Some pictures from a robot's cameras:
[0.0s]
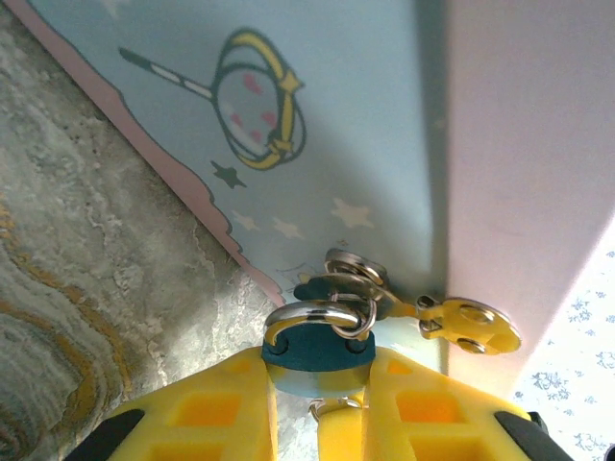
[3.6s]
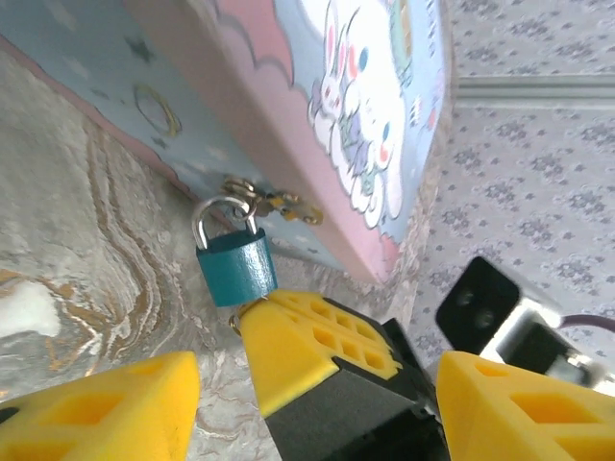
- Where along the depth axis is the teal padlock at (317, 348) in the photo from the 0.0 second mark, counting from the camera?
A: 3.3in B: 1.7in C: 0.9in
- A
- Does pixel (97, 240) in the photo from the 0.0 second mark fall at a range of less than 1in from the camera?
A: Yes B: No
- B
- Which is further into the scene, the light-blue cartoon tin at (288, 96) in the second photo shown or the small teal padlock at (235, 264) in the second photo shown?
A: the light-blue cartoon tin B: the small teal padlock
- B
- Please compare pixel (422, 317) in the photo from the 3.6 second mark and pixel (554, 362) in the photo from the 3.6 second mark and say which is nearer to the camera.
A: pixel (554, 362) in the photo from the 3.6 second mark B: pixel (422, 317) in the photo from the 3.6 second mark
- A
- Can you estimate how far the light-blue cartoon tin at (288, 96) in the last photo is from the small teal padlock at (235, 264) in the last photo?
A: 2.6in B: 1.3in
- A
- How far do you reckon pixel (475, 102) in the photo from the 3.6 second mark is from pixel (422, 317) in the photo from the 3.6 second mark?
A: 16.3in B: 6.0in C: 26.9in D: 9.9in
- A
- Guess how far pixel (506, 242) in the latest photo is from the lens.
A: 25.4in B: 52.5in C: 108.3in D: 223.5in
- A
